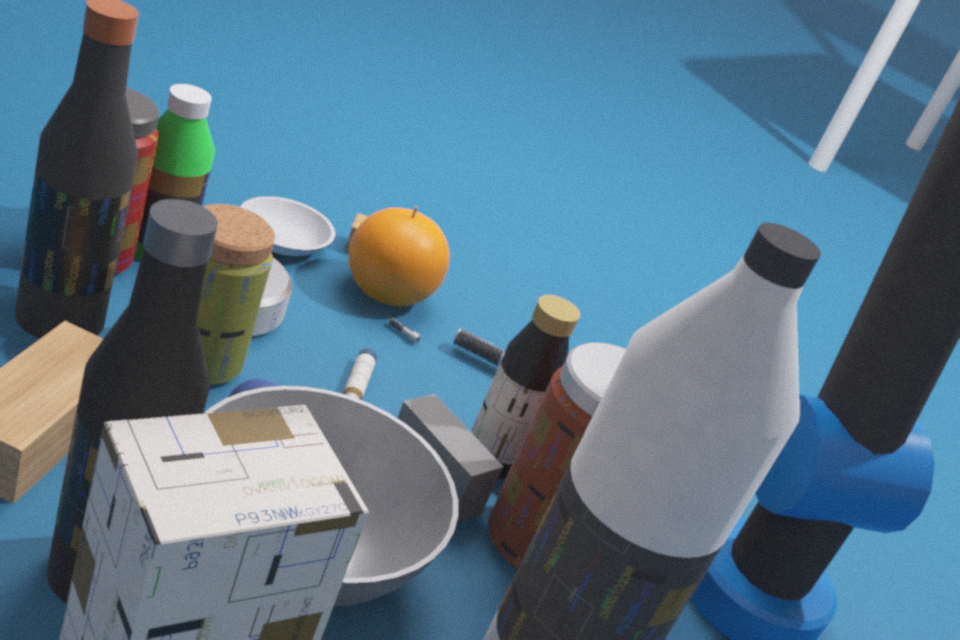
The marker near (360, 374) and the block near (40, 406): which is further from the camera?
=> The marker.
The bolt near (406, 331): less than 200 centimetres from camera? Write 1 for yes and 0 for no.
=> 1
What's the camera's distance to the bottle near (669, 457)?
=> 52 centimetres.
